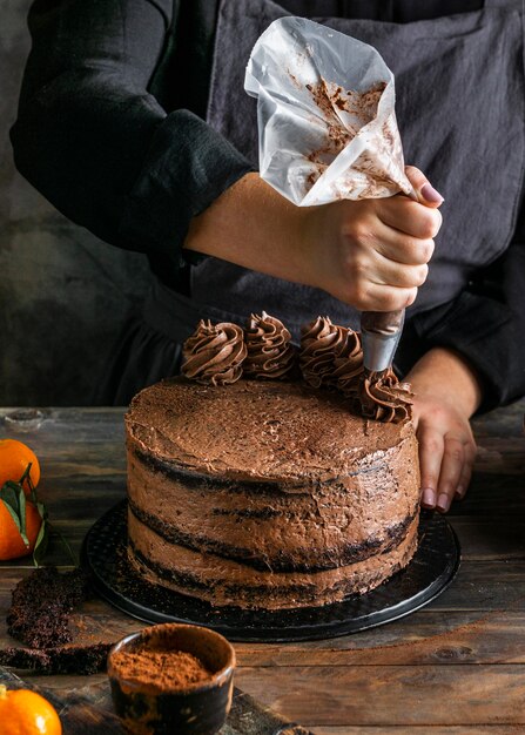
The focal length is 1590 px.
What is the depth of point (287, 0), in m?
1.322
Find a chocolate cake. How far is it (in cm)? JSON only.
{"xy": [267, 486], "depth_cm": 99.7}
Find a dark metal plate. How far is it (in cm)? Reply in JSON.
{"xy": [273, 624], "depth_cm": 99.9}
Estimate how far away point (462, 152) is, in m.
1.360
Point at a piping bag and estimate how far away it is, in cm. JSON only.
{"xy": [329, 133], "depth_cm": 98.5}
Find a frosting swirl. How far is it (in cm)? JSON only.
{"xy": [323, 351], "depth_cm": 112.3}
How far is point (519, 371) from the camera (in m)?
1.331
